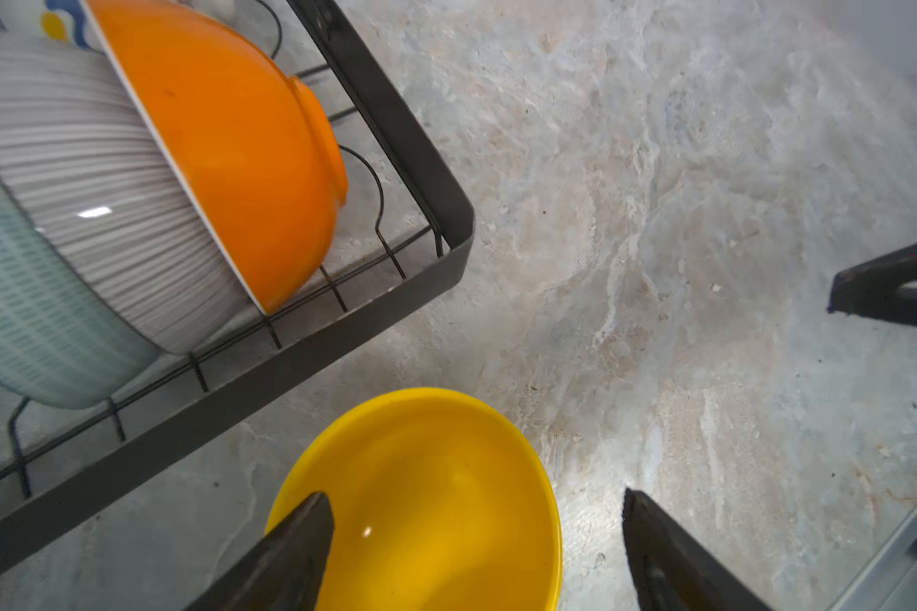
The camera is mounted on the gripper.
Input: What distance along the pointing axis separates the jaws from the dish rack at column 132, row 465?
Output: About 2.3 cm
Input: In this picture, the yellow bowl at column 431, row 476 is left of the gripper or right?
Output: Left
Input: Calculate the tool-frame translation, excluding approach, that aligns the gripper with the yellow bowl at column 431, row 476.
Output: Left: 2.4 cm, down: 5.7 cm
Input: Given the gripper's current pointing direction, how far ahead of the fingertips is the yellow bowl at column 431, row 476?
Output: About 5.4 cm
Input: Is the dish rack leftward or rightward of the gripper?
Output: Left
